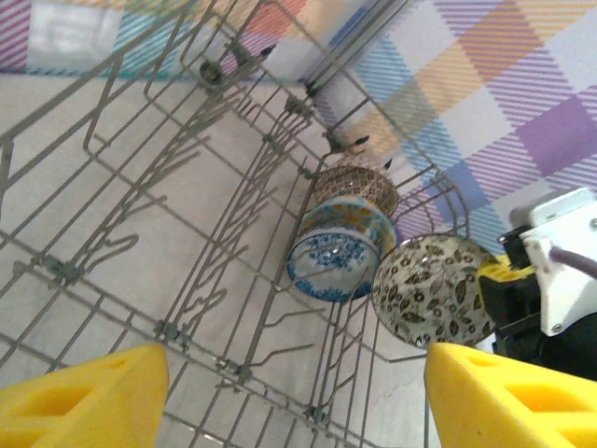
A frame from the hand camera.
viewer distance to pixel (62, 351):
12.1 in
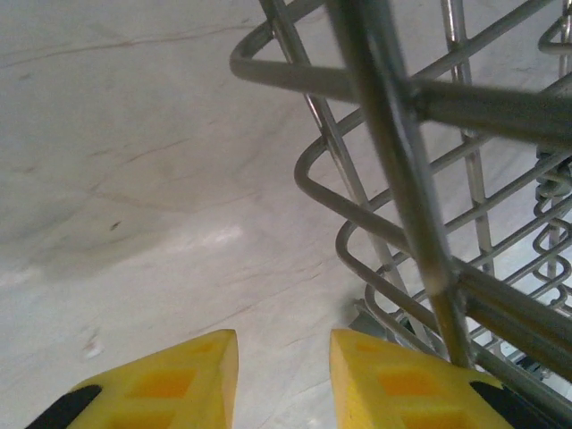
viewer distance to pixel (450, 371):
2.6 in
